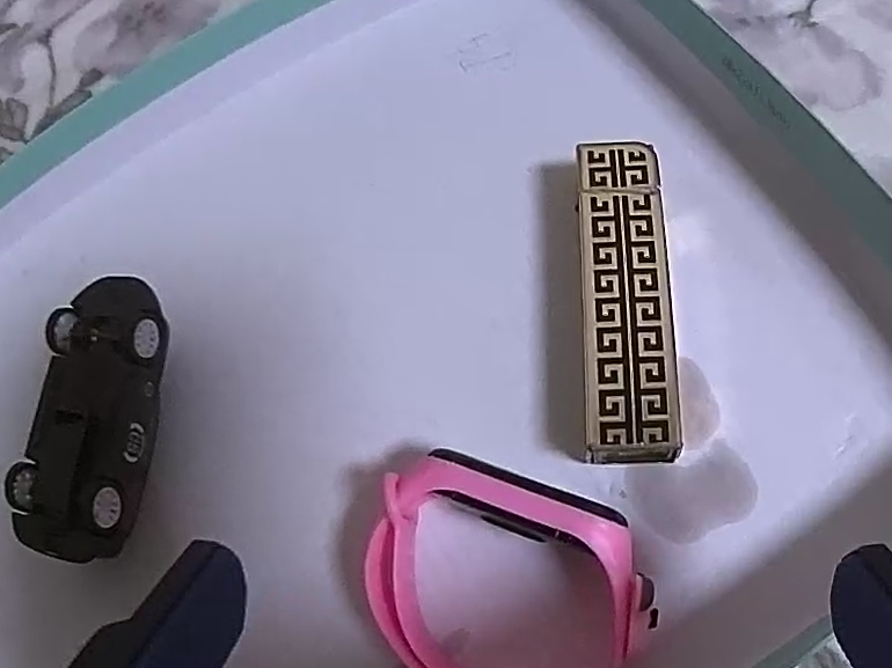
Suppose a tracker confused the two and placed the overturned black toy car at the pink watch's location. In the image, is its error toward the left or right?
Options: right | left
right
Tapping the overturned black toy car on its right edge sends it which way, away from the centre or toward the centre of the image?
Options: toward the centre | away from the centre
away from the centre
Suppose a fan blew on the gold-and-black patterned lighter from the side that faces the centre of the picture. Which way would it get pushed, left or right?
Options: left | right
right
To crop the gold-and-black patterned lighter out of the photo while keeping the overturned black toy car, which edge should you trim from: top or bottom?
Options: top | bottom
top
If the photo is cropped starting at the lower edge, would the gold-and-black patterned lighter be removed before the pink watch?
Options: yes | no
no
